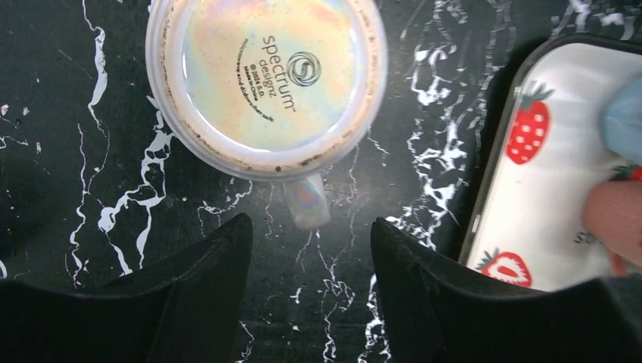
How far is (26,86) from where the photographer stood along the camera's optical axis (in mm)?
204

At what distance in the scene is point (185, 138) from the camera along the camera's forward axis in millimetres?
118

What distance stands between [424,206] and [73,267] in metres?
0.279

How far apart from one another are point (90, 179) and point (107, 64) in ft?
0.263

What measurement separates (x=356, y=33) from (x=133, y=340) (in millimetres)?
107

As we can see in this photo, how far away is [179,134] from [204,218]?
0.466 ft

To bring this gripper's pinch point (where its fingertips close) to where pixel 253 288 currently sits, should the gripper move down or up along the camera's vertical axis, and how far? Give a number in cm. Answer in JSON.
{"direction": "down", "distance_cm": 6.9}

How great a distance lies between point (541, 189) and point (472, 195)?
63mm

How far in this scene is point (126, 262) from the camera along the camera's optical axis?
251 mm

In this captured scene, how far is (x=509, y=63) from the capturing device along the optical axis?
245mm

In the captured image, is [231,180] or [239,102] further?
[231,180]

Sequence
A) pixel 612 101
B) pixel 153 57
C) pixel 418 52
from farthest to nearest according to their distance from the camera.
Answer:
pixel 612 101
pixel 418 52
pixel 153 57

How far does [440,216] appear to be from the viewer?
10.96 inches

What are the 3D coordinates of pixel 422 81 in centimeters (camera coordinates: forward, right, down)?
(24.0, 7.9, -7.6)

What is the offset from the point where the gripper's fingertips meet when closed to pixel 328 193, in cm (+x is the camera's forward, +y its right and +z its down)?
(10.8, 1.3, -1.0)

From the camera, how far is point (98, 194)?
23.2cm

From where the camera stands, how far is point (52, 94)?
208 millimetres

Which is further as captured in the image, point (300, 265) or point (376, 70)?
point (300, 265)

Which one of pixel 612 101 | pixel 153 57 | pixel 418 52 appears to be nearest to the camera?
pixel 153 57

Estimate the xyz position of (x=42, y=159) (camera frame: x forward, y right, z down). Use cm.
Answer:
(21.9, -18.5, -1.7)

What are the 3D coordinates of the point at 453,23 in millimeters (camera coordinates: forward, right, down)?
(230, 98, -115)

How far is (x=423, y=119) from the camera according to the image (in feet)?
0.817

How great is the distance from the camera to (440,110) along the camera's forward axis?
0.249m

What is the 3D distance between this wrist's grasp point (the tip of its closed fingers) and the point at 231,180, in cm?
11.3

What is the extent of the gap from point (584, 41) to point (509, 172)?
0.105 metres

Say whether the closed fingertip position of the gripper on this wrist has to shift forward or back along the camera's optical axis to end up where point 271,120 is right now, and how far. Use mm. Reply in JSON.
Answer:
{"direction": "back", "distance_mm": 30}
